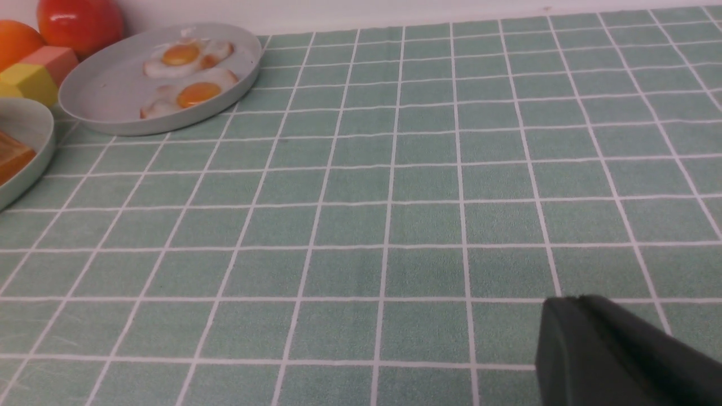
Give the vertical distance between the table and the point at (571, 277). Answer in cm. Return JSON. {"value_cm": 0.0}
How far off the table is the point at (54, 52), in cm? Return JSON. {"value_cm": 3.4}
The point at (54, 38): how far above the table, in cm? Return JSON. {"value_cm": 4.1}
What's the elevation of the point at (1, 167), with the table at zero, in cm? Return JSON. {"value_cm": 1.9}
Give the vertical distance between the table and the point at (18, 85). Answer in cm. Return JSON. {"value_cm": 3.2}
